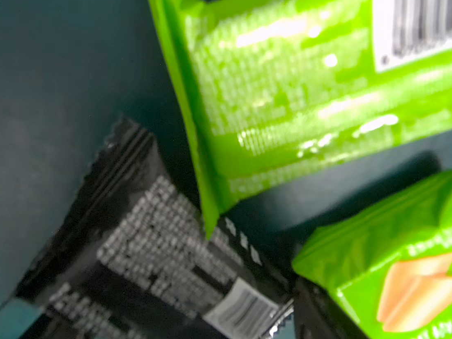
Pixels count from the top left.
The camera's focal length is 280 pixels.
to point at the black packet at (159, 279) how must the gripper move in left right and up down
(in centimeters)
left: 0.9 cm and up: 2.6 cm
Horizontal alignment with the green packet at (318, 66) requires moving which way, left or right?
right
wrist camera vertical offset from the gripper's centerline to the green packet at (318, 66)
(in centimeters)
up: 7.5 cm
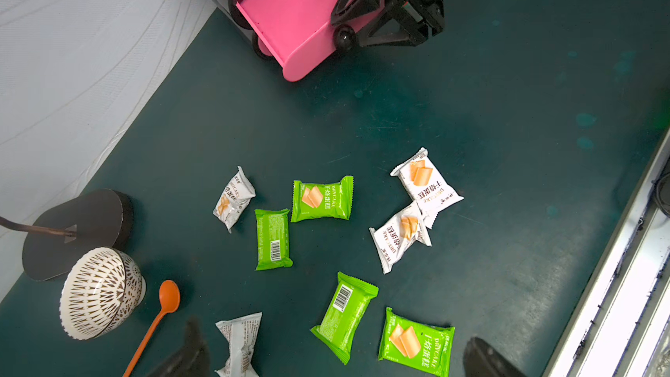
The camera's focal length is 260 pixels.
Horizontal alignment with the cookies at (322, 199) requires moving which way, left or right?
left
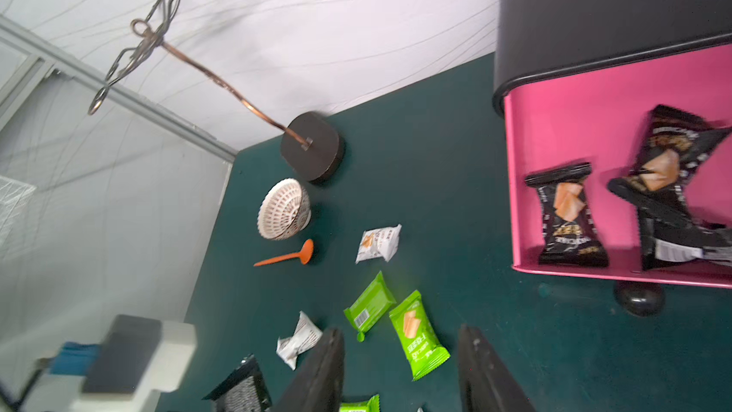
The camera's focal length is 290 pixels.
Horizontal alignment with the pink drawer at (619, 77) requires moving which way, left or right?
right
